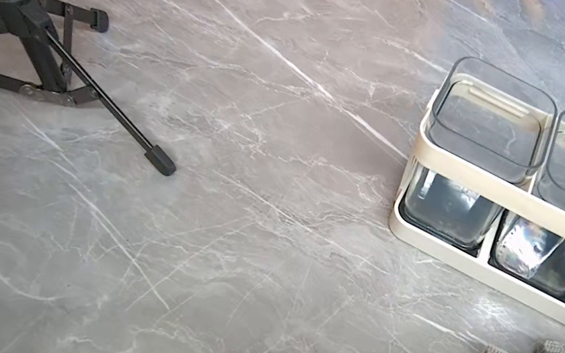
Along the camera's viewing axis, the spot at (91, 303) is 31.8 centimetres out.
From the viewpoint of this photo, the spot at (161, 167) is 37.3 centimetres away.
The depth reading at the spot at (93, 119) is 41.1 centimetres.
